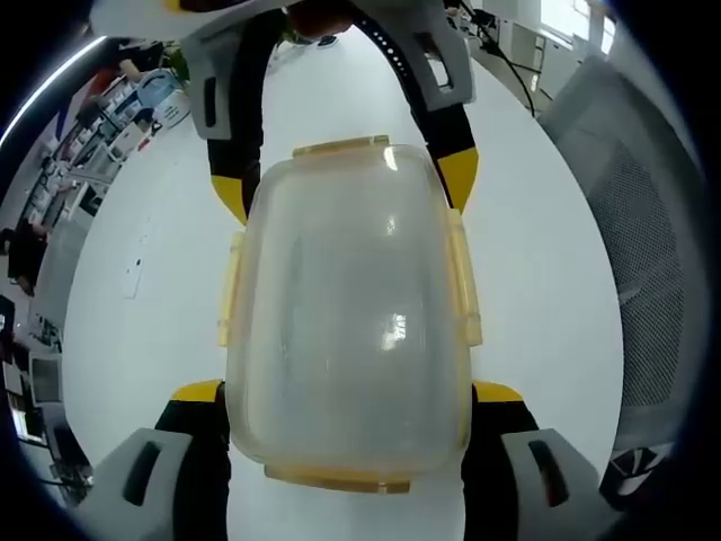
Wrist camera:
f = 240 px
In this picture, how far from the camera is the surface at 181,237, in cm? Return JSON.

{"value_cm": 23.5}

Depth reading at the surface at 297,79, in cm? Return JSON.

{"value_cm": 35.0}

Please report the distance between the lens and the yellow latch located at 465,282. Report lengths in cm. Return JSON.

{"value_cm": 9.9}

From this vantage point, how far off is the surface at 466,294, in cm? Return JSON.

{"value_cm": 9.8}

